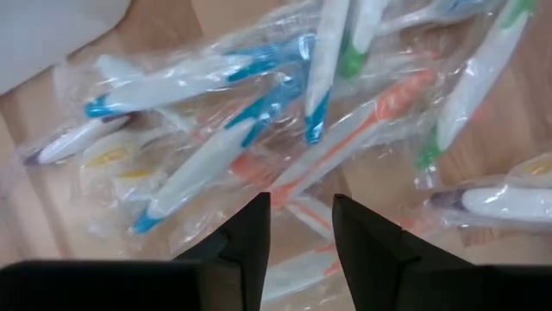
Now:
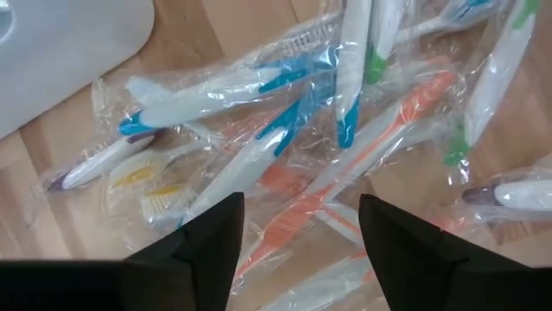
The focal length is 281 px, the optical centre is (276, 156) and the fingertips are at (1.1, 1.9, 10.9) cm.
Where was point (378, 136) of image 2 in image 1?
[348, 135]
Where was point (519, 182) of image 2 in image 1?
[487, 190]
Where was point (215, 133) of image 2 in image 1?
[186, 118]
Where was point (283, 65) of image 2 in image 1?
[255, 53]
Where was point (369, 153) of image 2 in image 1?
[339, 151]
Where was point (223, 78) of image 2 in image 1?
[194, 63]
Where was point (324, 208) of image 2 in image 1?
[292, 200]
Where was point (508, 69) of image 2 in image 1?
[490, 72]
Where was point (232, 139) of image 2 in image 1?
[202, 126]
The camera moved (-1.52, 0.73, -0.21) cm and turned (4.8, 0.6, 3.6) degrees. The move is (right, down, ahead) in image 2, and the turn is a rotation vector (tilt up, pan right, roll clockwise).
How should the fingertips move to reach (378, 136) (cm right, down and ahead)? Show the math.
Match in image 1: (348, 135)
Lens distortion: small
With the camera's turn undone = (348, 135) rotated by (-4.8, -0.6, -3.6) degrees = (344, 154)
Shift in x = 344 - 378 = -34 px
Pixels from centre = 344 - 276 = 68 px
Depth = (focal length · move right - pixels from centre · move ahead) / shift = (281 · (-1.52) - 68 · (-0.21)) / (-34) = (-427.12 - (-14.28)) / (-34) = -412.84 / (-34) = 12.1 cm
Right of the camera = (x - centre x) · depth / focal length = (378 - 276) · 12.1 / 281 = 4.4 cm
Down from the camera = (y - centre y) · depth / focal length = (136 - 156) · 12.1 / 281 = -0.9 cm
From the fingertips = (right, down, depth) - fingertips = (4.4, -0.9, 12.1) - (1.1, 1.9, 10.9) = (3.3, -2.8, 1.2) cm
Between the fingers? no
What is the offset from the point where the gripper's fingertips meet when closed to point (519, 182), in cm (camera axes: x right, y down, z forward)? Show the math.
Match in image 1: (487, 190)
Lens distortion: small
With the camera's turn undone = (487, 190) rotated by (-4.8, -0.6, -3.6) degrees = (487, 200)
Shift in x = 487 - 519 = -32 px
Pixels from centre = 487 - 276 = 211 px
Depth = (focal length · move right - pixels from centre · move ahead) / shift = (281 · (-1.52) - 211 · (-0.21)) / (-32) = (-427.12 - (-44.31)) / (-32) = -382.81 / (-32) = 12.0 cm
Right of the camera = (x - centre x) · depth / focal length = (519 - 276) · 12.0 / 281 = 10.4 cm
Down from the camera = (y - centre y) · depth / focal length = (182 - 156) · 12.0 / 281 = 1.1 cm
From the fingertips = (right, down, depth) - fingertips = (10.4, 1.1, 12.0) - (1.1, 1.9, 10.9) = (9.3, -0.8, 1.1) cm
Between the fingers? no
